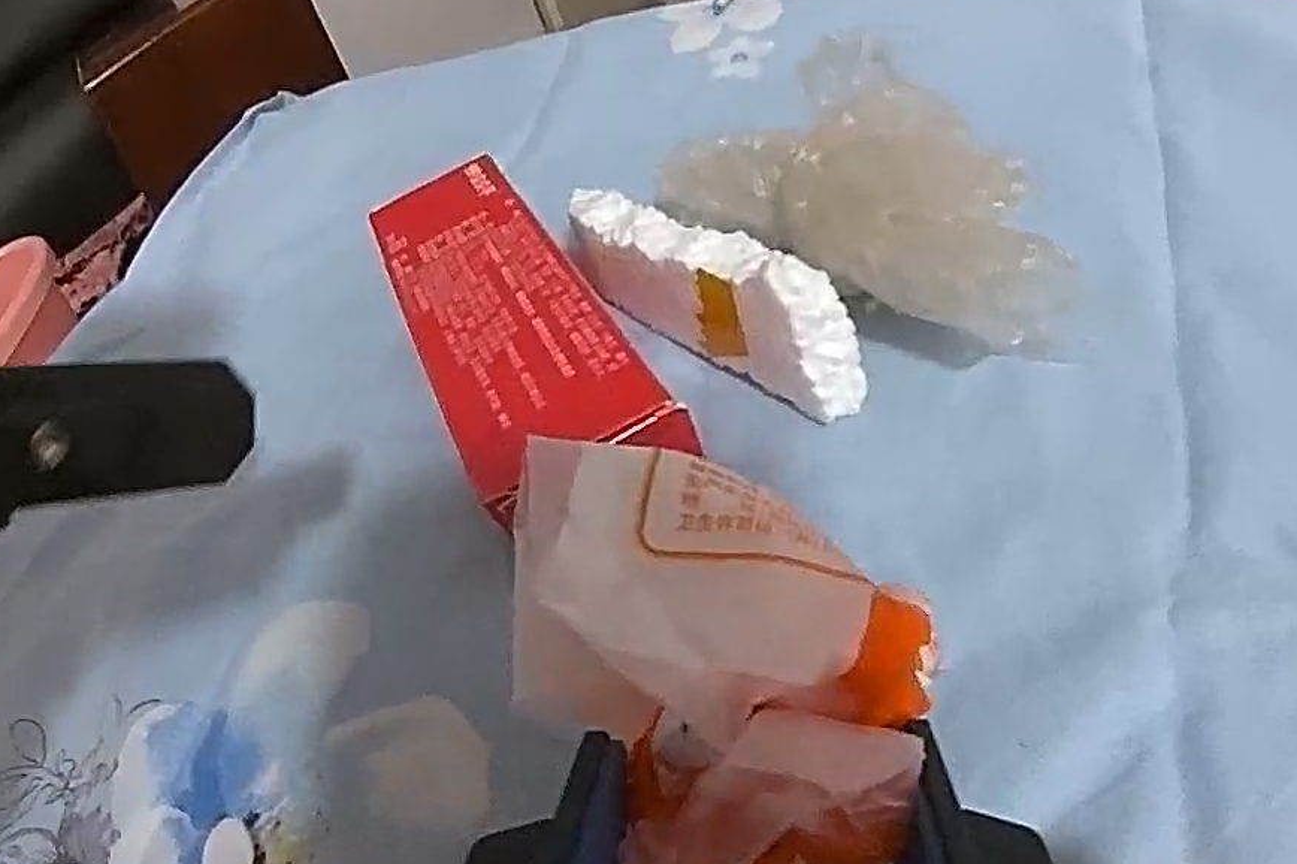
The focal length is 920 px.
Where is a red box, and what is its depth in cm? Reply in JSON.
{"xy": [522, 349], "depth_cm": 18.5}
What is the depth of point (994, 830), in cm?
9.6
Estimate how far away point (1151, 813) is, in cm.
12.3
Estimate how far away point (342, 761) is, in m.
0.161
